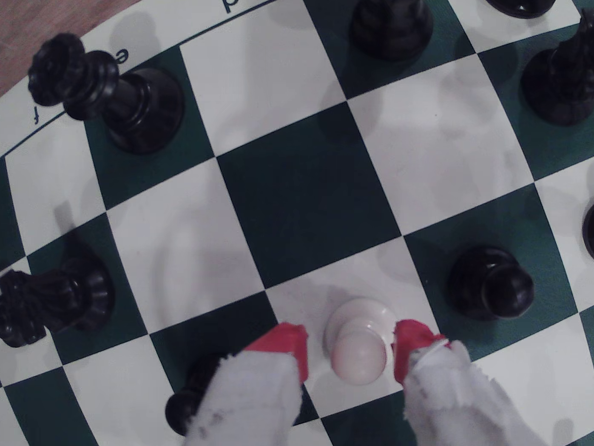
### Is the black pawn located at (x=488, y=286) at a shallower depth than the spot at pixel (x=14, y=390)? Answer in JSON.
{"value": true}

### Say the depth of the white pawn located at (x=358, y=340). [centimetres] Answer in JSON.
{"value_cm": 11.5}

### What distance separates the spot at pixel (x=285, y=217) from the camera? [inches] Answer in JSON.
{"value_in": 5.2}

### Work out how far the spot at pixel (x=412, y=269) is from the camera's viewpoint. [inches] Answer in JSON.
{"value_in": 5.0}

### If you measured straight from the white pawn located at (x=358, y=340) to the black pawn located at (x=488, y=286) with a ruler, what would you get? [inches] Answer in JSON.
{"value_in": 1.3}

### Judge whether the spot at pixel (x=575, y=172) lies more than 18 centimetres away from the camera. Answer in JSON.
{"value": false}

